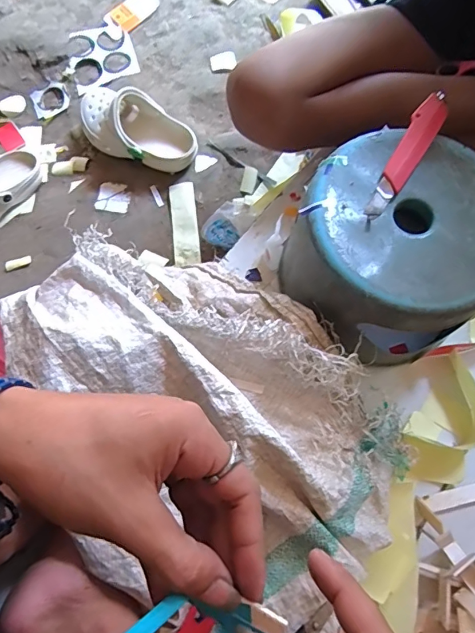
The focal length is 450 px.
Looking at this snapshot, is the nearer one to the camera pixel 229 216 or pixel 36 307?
pixel 36 307

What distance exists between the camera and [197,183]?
796 millimetres

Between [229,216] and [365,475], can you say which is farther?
[229,216]

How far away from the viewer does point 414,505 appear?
0.524m

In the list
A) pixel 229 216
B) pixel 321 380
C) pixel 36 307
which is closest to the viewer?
pixel 321 380

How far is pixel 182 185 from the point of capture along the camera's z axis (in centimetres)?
79.4

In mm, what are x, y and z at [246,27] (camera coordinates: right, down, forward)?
(19, -581, 899)

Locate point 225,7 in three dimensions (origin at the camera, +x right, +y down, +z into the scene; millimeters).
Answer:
(-24, -636, 919)

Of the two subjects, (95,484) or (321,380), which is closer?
(95,484)

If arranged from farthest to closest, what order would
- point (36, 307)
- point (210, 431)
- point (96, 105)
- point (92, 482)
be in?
point (96, 105) > point (36, 307) > point (210, 431) > point (92, 482)

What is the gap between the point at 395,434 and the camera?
1.678ft

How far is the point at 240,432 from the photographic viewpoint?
0.422 m

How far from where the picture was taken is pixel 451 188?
485mm

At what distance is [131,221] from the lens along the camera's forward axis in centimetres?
79.3

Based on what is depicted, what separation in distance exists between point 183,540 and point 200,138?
74.3cm

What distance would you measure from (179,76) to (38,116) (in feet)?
0.984

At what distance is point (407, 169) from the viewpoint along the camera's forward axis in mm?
486

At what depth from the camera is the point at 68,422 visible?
0.644 feet

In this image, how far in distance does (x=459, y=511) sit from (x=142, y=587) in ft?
1.261

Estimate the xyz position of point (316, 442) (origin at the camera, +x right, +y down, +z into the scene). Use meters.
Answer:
(0.082, 0.130, 0.460)

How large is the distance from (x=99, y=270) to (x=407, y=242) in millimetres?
341

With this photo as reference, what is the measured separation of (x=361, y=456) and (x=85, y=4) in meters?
1.035

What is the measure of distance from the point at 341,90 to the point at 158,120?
0.359m
